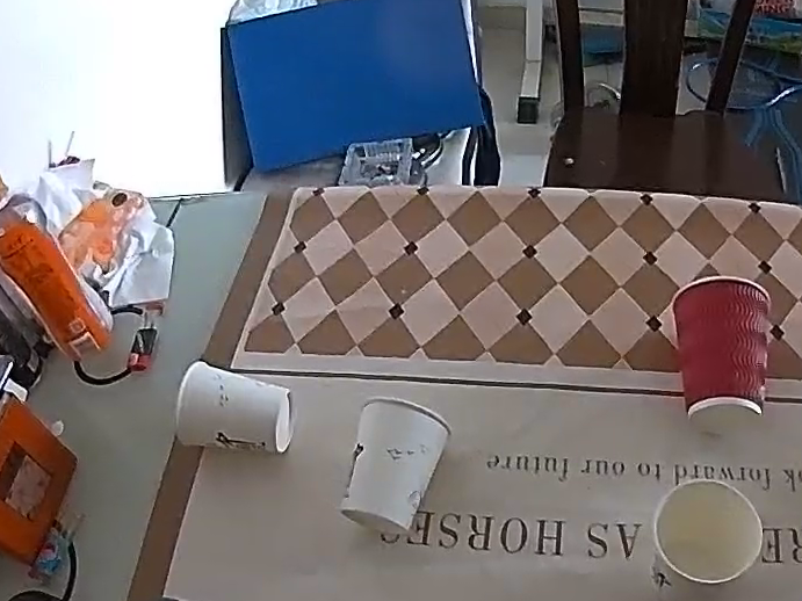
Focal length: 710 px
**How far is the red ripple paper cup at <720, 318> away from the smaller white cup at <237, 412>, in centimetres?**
about 40.3 centimetres

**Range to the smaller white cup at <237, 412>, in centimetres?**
about 56.0 centimetres

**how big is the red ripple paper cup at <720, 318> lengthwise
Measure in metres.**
about 0.128 metres

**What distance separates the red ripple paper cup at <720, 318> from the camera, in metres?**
about 0.563 metres

